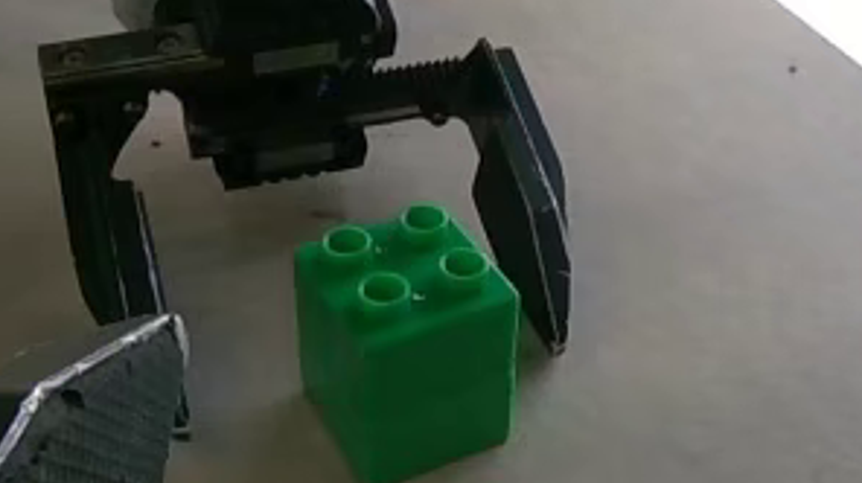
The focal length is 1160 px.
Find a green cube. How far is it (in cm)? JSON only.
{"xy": [403, 306], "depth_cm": 20.0}
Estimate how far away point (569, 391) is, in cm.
23.8
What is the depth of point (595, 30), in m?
0.362
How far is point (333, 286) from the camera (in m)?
0.206
